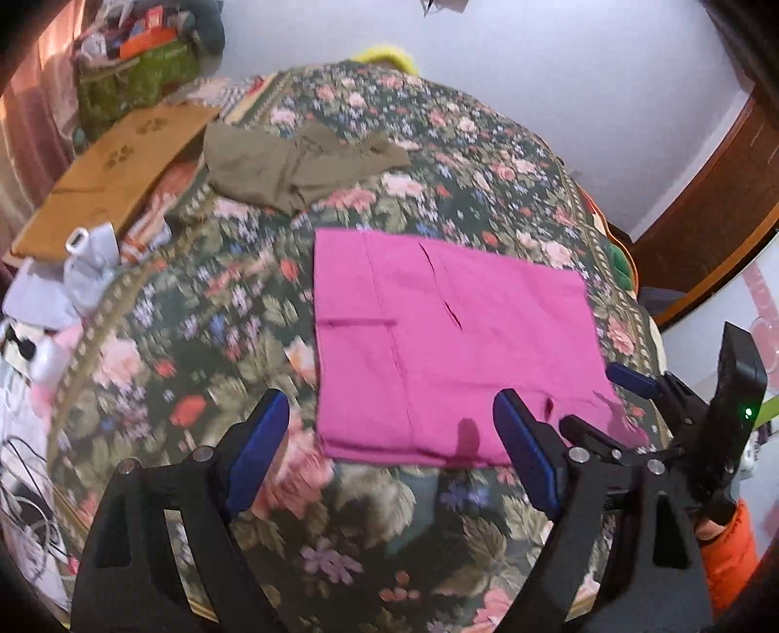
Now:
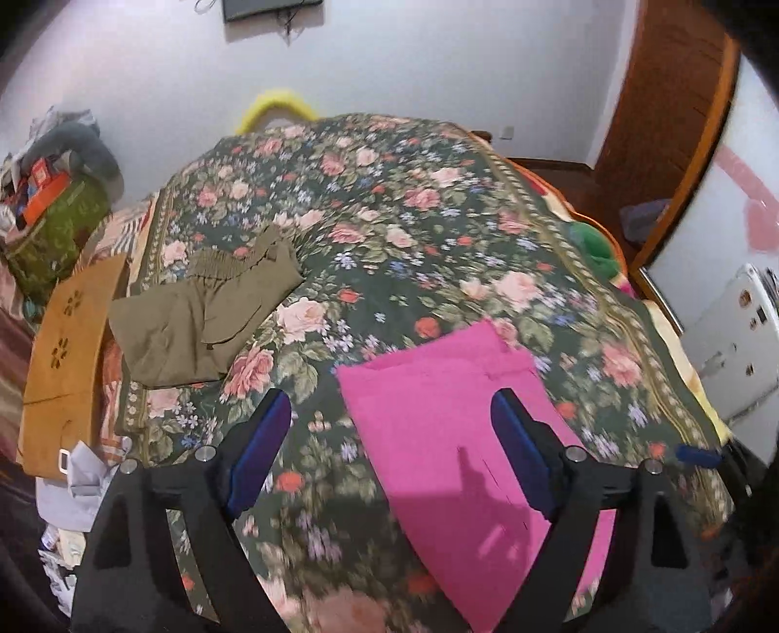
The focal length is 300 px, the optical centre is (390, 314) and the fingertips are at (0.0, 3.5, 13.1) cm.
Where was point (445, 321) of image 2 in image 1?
[502, 243]
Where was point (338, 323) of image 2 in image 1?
[430, 201]
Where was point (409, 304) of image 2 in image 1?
[481, 219]
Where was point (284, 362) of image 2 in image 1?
[383, 203]
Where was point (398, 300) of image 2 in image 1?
[474, 213]
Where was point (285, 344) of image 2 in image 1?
[387, 194]
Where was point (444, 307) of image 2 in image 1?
[504, 235]
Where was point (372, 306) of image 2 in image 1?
[456, 206]
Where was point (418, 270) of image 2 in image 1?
[492, 205]
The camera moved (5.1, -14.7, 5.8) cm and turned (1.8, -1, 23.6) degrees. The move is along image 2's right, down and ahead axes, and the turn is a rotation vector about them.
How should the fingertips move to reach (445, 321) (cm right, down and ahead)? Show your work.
In image 1: (502, 243)
Lens distortion: too large to triangulate
Depth ≈ 32.7 cm
Right of the camera = (x - centre x) × depth / focal length = (445 - 390) × 32.7 / 300 = 6.0 cm
Down from the camera = (y - centre y) × depth / focal length = (321 - 314) × 32.7 / 300 = 0.8 cm
Offset = (right, down, depth) - fingertips = (6.0, 0.8, 32.7) - (0.0, 3.5, 13.1) = (6.0, -2.7, 19.6) cm
Between the fingers? no
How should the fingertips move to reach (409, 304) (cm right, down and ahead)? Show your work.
In image 1: (481, 219)
Lens distortion: too large to triangulate
Depth ≈ 32.9 cm
Right of the camera = (x - centre x) × depth / focal length = (409 - 390) × 32.9 / 300 = 2.1 cm
Down from the camera = (y - centre y) × depth / focal length = (304 - 314) × 32.9 / 300 = -1.1 cm
Offset = (right, down, depth) - fingertips = (2.1, -1.1, 32.9) - (0.0, 3.5, 13.1) = (2.1, -4.6, 19.8) cm
Between the fingers? no
